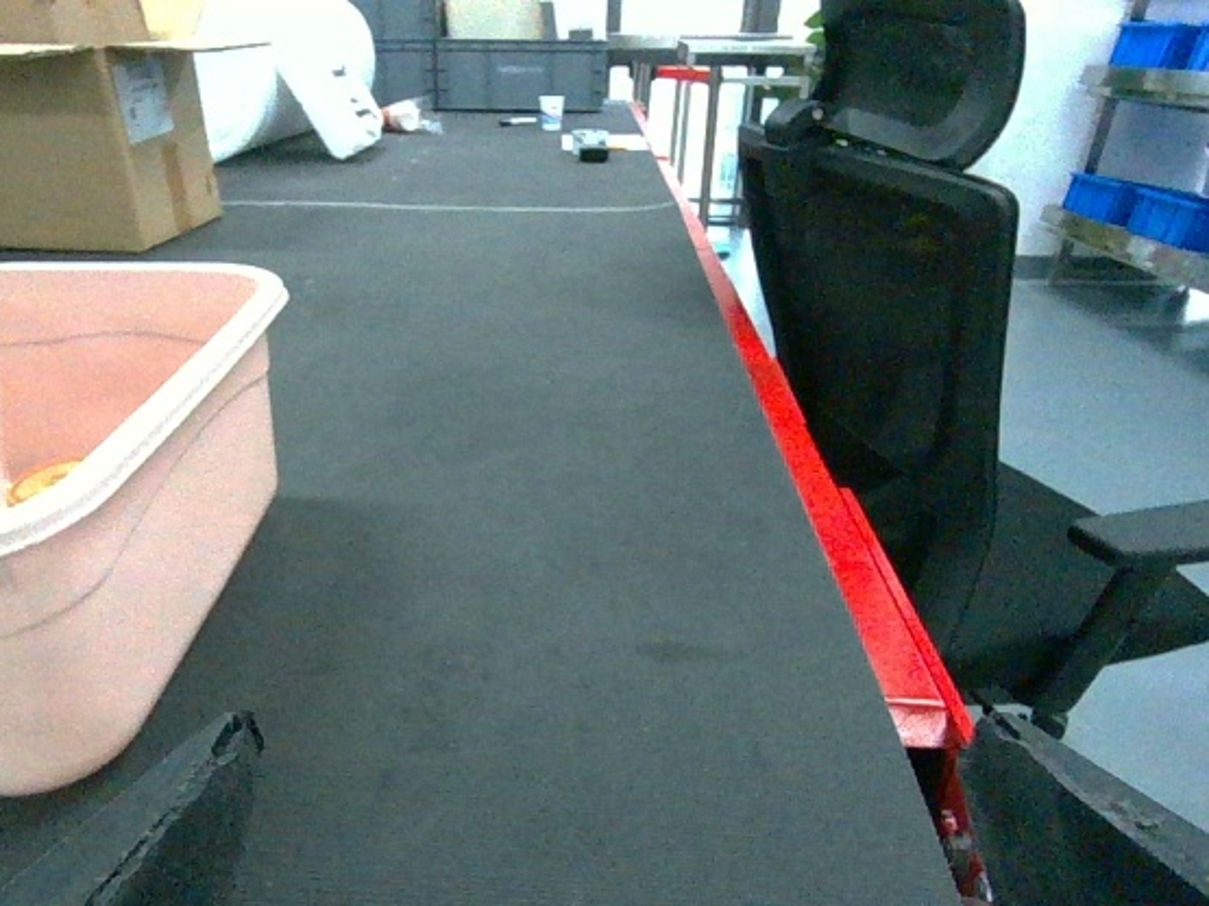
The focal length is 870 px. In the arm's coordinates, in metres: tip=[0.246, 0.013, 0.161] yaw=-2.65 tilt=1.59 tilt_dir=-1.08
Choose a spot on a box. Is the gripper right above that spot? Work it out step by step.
Box: at (1, 641)
Going straight down, the gripper lands: below the picture
Gap right in the picture ≈ -0.191 m
Gap up in the picture ≈ 0.164 m
Picture right, in the arm's axes = (cos(yaw), sin(yaw)) = (cos(-2.65), sin(-2.65)) = (-0.882, -0.472)
Picture up, in the arm's axes = (-sin(yaw), cos(yaw)) = (0.472, -0.882)
Move = gap right · picture right + gap up · picture up = -0.191 · (-0.882, -0.472) + 0.164 · (0.472, -0.882) = (0.246, -0.054) m
New position = tip + move = (0.246, 0.013) + (0.246, -0.054) = (0.492, -0.041) m
Length of the move = √(0.246² + (-0.054)²) = 0.252 m
Lined up (within 0.02 m)? 0.252 ≥ 0.02, so no
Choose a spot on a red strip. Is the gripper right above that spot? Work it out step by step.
Red strip: at (926, 706)
Going straight down, the gripper lands: below the picture
Gap right in the picture ≈ 0.184 m
Gap up in the picture ≈ 0.260 m
Picture right, in the arm's axes = (cos(yaw), sin(yaw)) = (cos(-2.65), sin(-2.65)) = (-0.882, -0.472)
Picture up, in the arm's axes = (-sin(yaw), cos(yaw)) = (0.472, -0.882)
Move = gap right · picture right + gap up · picture up = 0.184 · (-0.882, -0.472) + 0.260 · (0.472, -0.882) = (-0.040, -0.316) m
New position = tip + move = (0.246, 0.013) + (-0.040, -0.316) = (0.206, -0.303) m
Length of the move = √((-0.040)² + (-0.316)²) = 0.319 m
Lined up (within 0.02 m)? 0.319 ≥ 0.02, so no
